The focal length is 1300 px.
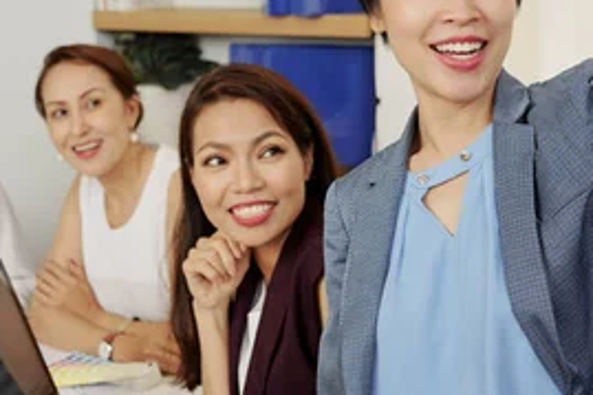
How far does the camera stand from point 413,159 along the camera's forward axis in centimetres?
157

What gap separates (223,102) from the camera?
2.03 metres

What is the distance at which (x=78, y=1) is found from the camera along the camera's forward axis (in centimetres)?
386

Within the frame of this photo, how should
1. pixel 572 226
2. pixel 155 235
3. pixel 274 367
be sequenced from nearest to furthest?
pixel 572 226
pixel 274 367
pixel 155 235

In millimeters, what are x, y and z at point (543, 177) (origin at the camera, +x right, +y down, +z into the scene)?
(266, -21, 1387)

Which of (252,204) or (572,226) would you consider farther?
(252,204)

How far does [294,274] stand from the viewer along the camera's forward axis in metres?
1.93

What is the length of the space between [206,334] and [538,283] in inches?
31.1

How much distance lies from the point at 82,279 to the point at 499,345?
5.69 ft

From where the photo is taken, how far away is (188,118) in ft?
6.81

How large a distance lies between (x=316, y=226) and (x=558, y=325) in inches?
28.1

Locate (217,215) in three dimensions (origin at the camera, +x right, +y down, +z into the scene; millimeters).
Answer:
(-123, 27, 2038)

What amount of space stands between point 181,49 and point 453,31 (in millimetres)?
2507

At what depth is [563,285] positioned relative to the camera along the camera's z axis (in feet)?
4.41

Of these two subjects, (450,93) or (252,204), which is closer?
(450,93)

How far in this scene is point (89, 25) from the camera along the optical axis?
152 inches

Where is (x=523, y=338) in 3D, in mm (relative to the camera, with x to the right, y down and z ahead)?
(241, 150, 1369)

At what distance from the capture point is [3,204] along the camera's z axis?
3.11 meters

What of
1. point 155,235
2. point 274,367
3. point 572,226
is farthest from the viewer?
point 155,235

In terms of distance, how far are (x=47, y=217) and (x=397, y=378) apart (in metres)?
2.81

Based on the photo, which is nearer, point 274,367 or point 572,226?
point 572,226

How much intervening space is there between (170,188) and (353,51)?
73 cm

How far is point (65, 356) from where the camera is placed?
2.56 m
